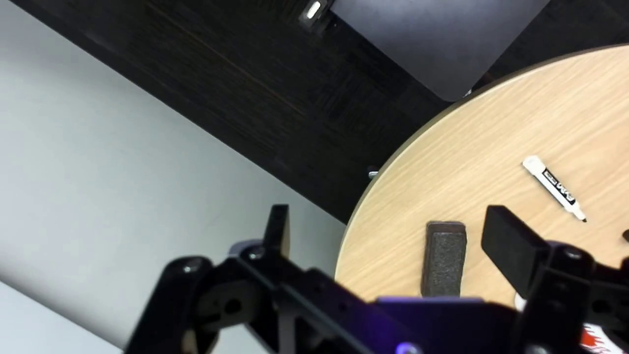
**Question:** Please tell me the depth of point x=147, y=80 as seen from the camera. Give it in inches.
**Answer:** around 48.6 inches

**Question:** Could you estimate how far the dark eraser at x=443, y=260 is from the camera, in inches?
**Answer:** around 19.5 inches

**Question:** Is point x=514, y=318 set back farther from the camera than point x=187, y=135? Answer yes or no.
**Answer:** no

